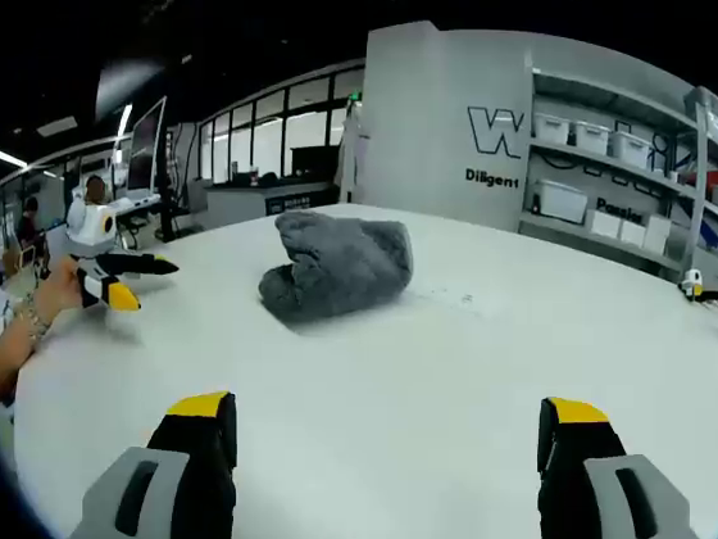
depth of the surface at (x=316, y=277): 27.5 cm
depth to the surface at (x=437, y=415): 18.1 cm
distance camera to the surface at (x=458, y=413): 17.9 cm
closer one (the surface at (x=548, y=335), the surface at (x=495, y=469)): the surface at (x=495, y=469)
camera range to the surface at (x=286, y=102): 388.7 cm
